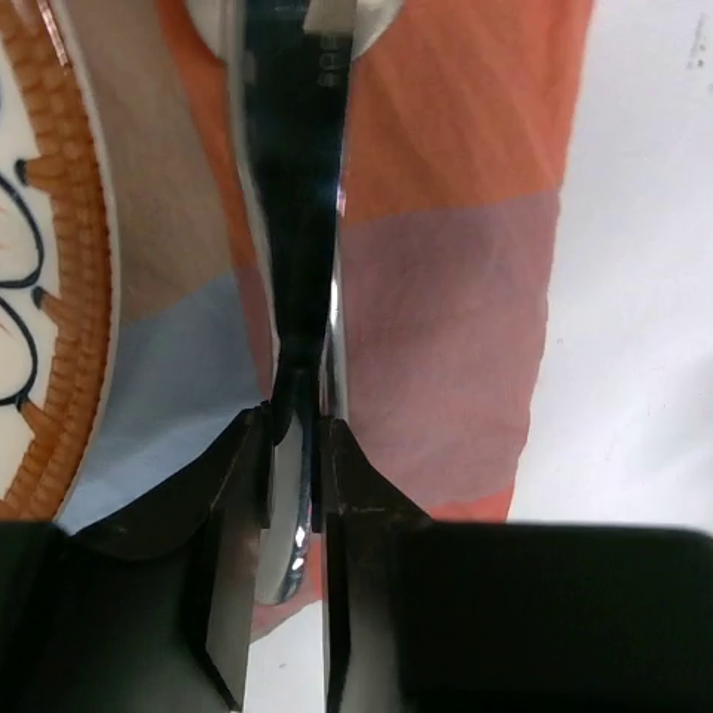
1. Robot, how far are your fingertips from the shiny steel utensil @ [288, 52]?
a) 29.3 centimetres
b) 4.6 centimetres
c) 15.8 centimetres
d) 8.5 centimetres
d)
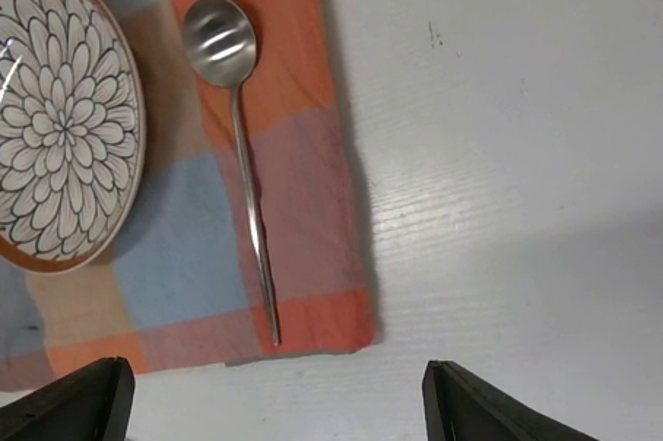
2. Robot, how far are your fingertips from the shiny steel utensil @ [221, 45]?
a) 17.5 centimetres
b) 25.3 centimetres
b)
